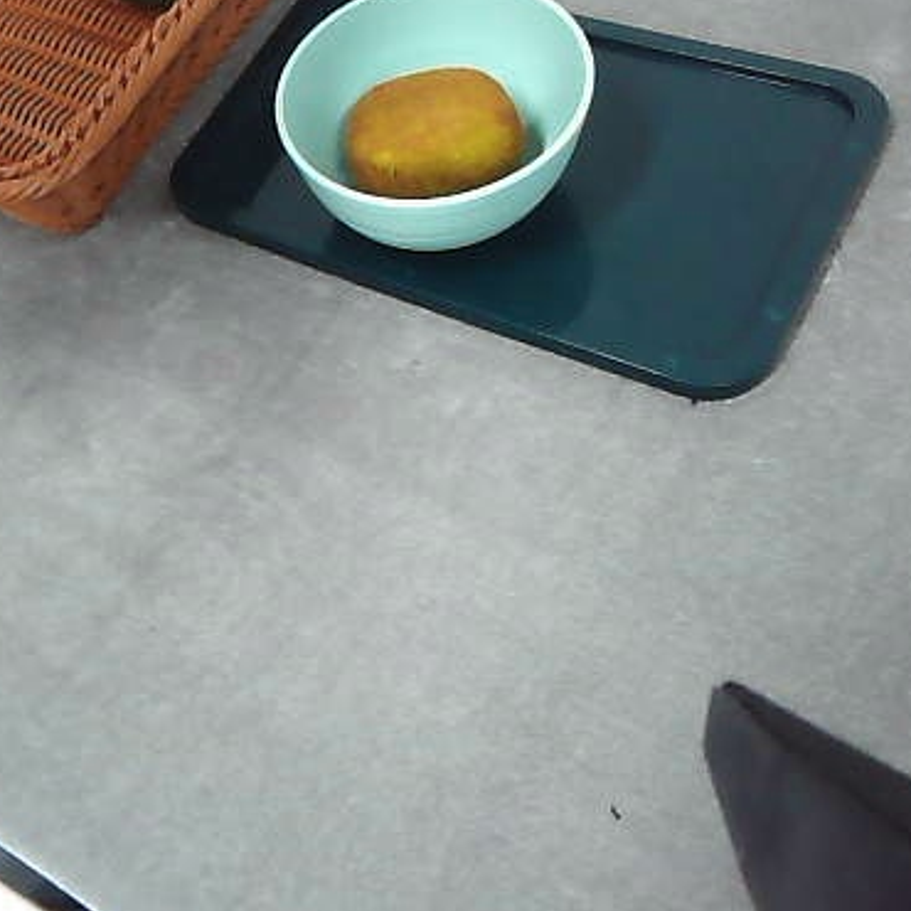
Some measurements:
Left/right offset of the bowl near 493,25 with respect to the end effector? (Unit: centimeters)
Right by 8.0 centimeters.

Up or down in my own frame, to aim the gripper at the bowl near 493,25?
Up.

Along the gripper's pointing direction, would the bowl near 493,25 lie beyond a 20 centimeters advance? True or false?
True.

